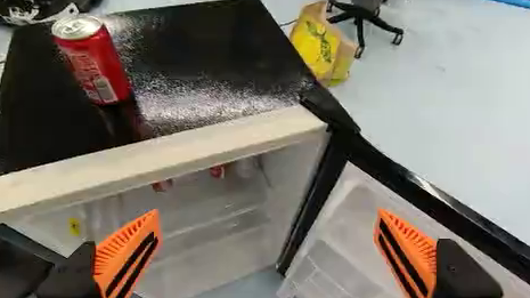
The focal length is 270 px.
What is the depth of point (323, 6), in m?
1.659
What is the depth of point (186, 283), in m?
0.854
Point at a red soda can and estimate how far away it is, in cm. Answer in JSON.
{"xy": [83, 37], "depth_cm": 30.5}
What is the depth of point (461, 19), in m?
2.285
